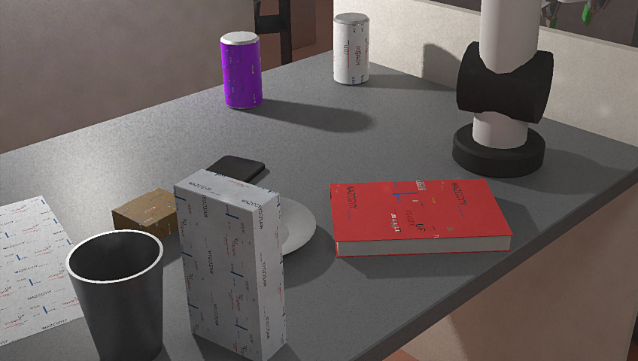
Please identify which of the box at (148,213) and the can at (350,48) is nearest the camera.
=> The box
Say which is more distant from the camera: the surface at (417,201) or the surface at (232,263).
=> The surface at (417,201)
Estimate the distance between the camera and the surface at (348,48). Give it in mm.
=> 1344 mm
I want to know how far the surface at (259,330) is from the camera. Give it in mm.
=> 700 mm
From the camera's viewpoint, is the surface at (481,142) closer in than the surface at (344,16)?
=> Yes
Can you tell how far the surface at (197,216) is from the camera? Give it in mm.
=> 682 mm
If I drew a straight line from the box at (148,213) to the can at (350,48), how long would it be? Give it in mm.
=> 572 mm
